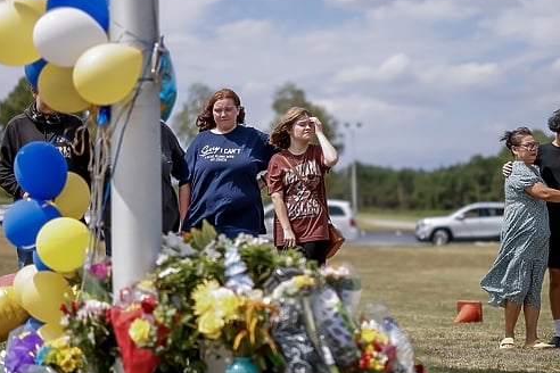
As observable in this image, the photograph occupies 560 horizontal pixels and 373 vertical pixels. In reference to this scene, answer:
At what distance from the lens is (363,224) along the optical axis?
68.9 metres

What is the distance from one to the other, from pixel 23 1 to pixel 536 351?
501 cm

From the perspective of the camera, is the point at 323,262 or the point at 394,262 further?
the point at 394,262

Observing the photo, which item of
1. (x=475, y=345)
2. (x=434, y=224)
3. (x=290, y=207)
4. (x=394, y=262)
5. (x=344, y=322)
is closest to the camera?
(x=344, y=322)

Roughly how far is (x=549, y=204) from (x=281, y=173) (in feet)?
10.4

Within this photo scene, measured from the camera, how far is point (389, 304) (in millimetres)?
15161

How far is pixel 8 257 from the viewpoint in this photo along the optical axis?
26.1 metres

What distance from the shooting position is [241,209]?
706cm

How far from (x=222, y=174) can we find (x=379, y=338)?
78.6 inches

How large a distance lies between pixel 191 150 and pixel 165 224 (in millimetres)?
601

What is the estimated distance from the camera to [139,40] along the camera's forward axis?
5.63 metres

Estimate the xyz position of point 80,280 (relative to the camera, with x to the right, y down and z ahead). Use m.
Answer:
(-1.16, 0.54, 5.93)

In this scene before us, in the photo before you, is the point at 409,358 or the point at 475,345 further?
the point at 475,345

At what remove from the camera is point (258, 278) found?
5517 millimetres

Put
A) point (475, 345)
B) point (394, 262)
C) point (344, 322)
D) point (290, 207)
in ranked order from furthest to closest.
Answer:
point (394, 262), point (475, 345), point (290, 207), point (344, 322)

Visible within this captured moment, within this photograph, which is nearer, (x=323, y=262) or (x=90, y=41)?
(x=90, y=41)

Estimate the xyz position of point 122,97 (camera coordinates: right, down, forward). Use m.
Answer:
(-0.85, -0.48, 5.51)

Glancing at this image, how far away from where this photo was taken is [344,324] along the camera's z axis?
17.9ft

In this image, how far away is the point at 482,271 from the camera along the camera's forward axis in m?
24.3

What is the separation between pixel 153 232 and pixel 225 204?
146 cm

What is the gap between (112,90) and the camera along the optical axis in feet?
17.8

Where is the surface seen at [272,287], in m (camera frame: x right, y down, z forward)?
(-0.04, 0.54, 5.46)

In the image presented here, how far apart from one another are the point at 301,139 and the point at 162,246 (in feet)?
5.22
